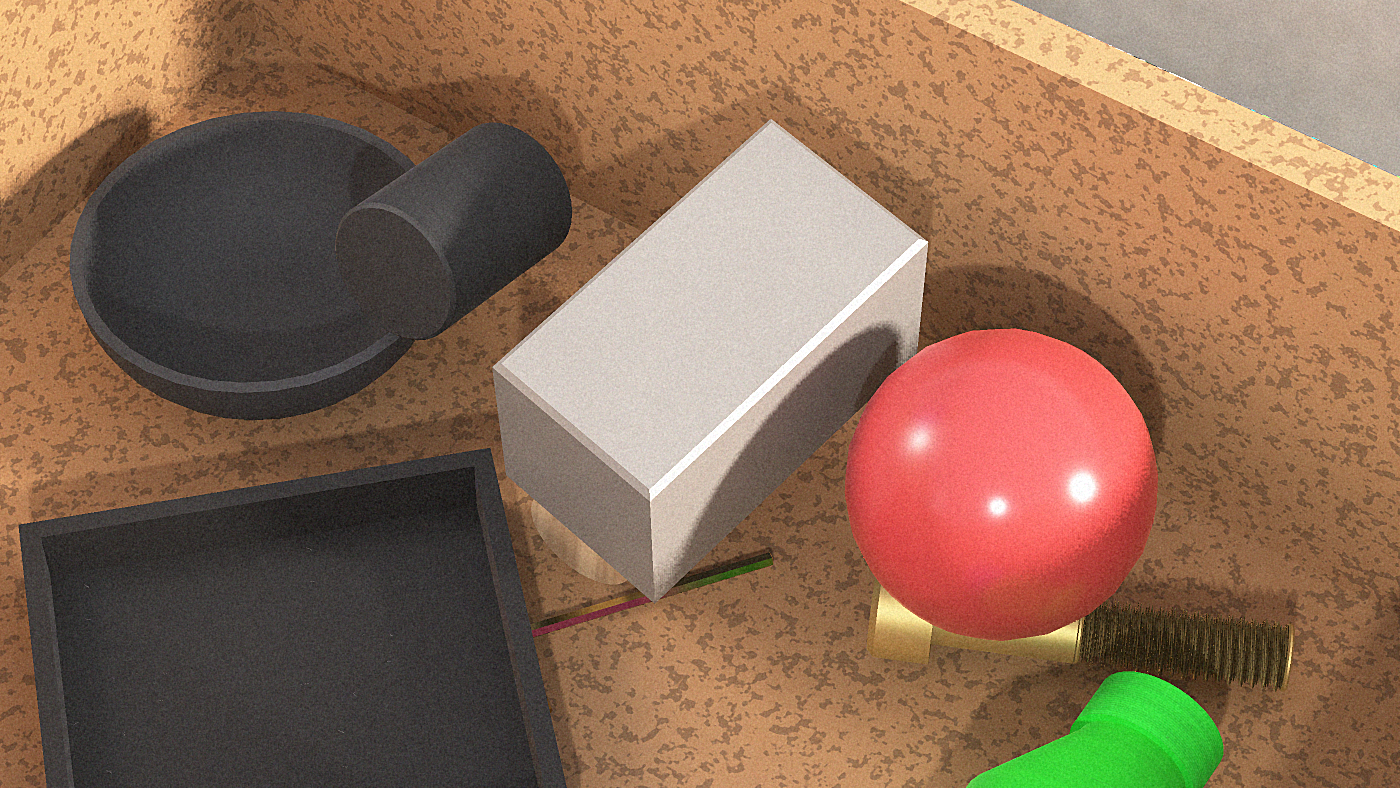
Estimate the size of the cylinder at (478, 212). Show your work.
Real span ≈ 5.6 cm
Edge pixels: (355, 299), (553, 160)
Span in pixels = sqrt((553 - 355)^2 + (299 - 160)^2) = 242 px
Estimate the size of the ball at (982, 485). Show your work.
Real span ≈ 6.5 cm
Edge pixels: (845, 485), (1157, 485)
Span in pixels = 1157 - 845 = 312 px
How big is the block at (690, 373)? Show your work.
Real span ≈ 9.9 cm
Edge pixels: (547, 510), (873, 200)
Span in pixels = sqrt((873 - 547)^2 + (510 - 200)^2) = 450 px
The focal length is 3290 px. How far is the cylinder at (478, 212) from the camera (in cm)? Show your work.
Depth = focal length * real span / span in pixels = 3290 * 5.6 / 242 = 76.1 cm
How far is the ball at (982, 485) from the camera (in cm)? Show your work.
Depth = focal length * real span / span in pixels = 3290 * 6.5 / 312 = 68.5 cm
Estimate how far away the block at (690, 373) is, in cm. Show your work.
Depth = focal length * real span / span in pixels = 3290 * 9.9 / 450 = 72.4 cm
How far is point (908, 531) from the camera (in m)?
0.681
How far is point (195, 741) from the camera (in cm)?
72.1
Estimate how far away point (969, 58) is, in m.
0.711
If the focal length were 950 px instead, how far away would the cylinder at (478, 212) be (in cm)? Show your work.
Depth = focal length * real span / span in pixels = 950 * 5.6 / 242 = 22.0 cm
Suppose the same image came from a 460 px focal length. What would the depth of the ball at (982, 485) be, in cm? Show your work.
Depth = focal length * real span / span in pixels = 460 * 6.5 / 312 = 9.6 cm
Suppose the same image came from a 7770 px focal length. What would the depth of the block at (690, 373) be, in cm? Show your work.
Depth = focal length * real span / span in pixels = 7770 * 9.9 / 450 = 170.9 cm
